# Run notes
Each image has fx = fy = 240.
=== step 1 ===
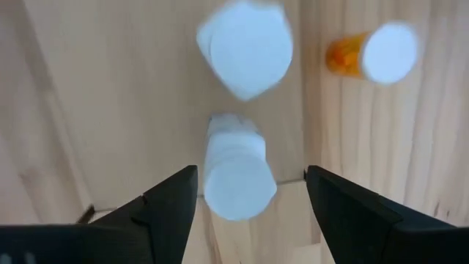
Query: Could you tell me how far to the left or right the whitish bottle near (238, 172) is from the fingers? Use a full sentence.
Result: The TCP must translate sideways to align with the whitish bottle near (238, 172), by 0.8 cm to the left.
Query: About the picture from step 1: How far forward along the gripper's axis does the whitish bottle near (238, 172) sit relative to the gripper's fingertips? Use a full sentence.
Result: Projected onto the approach axis, the distance from the fingertips to the whitish bottle near (238, 172) comes to 0.8 cm.
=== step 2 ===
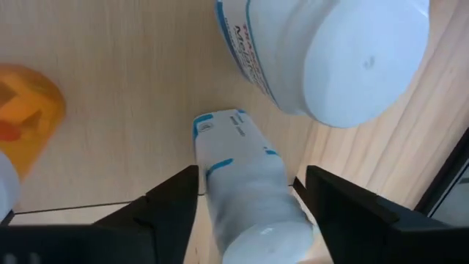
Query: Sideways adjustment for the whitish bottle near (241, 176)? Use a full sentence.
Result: The TCP must translate sideways to align with the whitish bottle near (241, 176), by 0.7 cm to the left.
